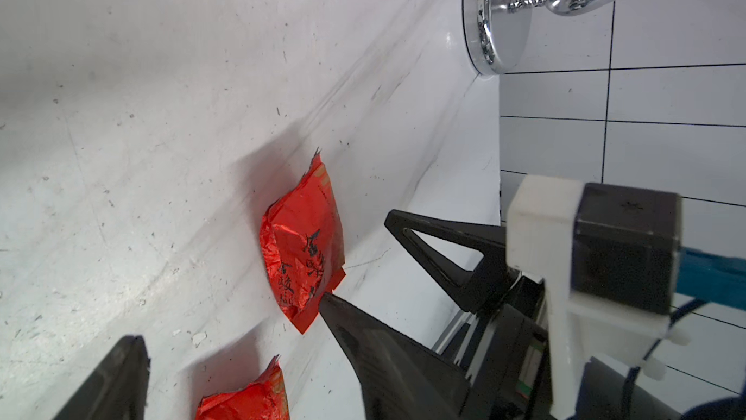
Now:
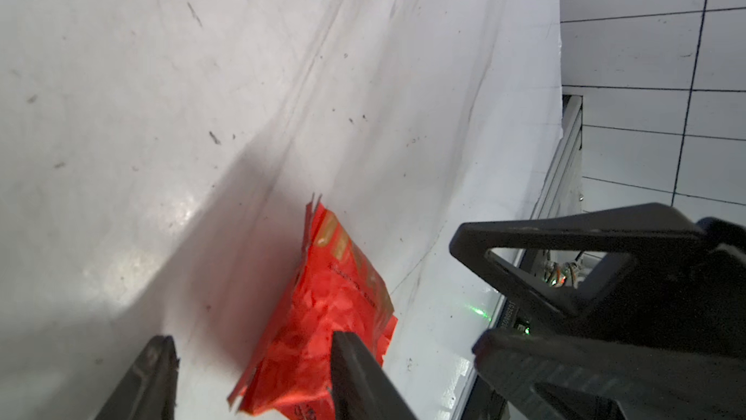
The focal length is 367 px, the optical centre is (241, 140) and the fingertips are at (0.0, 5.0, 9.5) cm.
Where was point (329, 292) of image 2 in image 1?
[312, 200]
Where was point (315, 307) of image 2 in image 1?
[302, 206]
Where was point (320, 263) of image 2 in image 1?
[312, 184]
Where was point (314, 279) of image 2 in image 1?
[307, 190]
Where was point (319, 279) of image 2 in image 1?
[309, 191]
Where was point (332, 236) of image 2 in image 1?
[321, 174]
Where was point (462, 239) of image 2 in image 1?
[391, 219]
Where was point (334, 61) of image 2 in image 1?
[338, 106]
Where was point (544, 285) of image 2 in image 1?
[442, 260]
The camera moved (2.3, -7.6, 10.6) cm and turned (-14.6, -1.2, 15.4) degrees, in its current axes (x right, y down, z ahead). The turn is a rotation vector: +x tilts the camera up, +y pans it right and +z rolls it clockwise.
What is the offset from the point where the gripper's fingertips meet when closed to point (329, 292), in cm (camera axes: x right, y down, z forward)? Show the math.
In image 1: (312, 200)
Lens distortion: small
Without the rotation = (312, 200) rotated by (14.6, 1.2, -15.4) degrees = (321, 85)
Parallax in y = 85 - 292 = -207 px
Pixels from centre = 85 - 140 = -55 px
Depth = (focal length * move down - pixels from centre * move ahead) / parallax = (367 * (-7.6) - (-55) * 10.6) / (-207) = (-2789.2 - (-583)) / (-207) = -2206.2 / (-207) = 10.7 cm
Right of the camera: about 2.5 cm
Down from the camera: about 4.1 cm
Offset = (right, down, depth) - fingertips = (2.5, 4.1, 10.7) - (0.0, 5.0, 9.5) = (2.5, -0.9, 1.2) cm
Between the fingers? maybe
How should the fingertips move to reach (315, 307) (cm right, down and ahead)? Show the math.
In image 1: (302, 206)
Lens distortion: small
Without the rotation = (302, 206) rotated by (14.6, 1.2, -15.4) degrees = (312, 93)
Parallax in y = 93 - 307 = -214 px
Pixels from centre = 93 - 140 = -47 px
Depth = (focal length * move down - pixels from centre * move ahead) / parallax = (367 * (-7.6) - (-47) * 10.6) / (-214) = (-2789.2 - (-498.2)) / (-214) = -2291 / (-214) = 10.7 cm
Right of the camera: about 2.2 cm
Down from the camera: about 4.5 cm
Offset = (right, down, depth) - fingertips = (2.2, 4.5, 10.7) - (0.0, 5.0, 9.5) = (2.2, -0.5, 1.2) cm
Between the fingers? maybe
